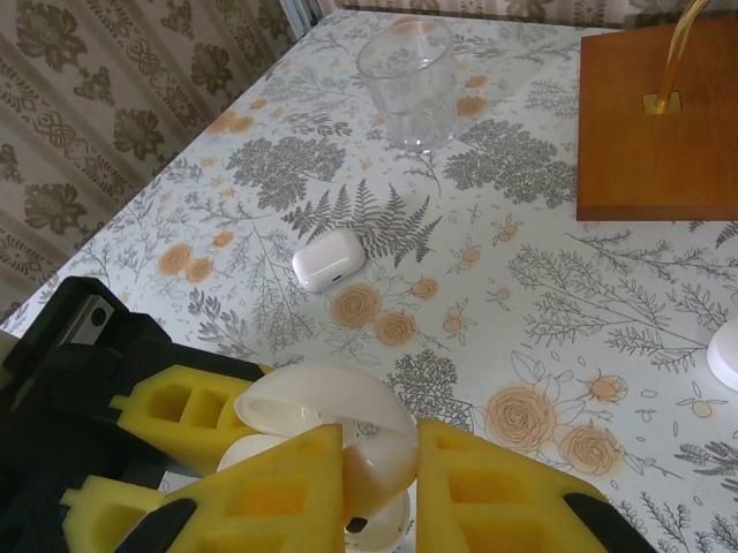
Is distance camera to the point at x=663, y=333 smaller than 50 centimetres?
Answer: Yep.
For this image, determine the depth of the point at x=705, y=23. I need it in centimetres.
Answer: Around 38.7 centimetres.
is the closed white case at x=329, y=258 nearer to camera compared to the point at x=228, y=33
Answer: Yep.
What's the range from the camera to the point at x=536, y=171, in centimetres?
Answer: Around 37.7 centimetres.
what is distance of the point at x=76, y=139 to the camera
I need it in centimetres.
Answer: Around 54.9 centimetres.
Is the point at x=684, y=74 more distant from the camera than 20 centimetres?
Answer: Yep.
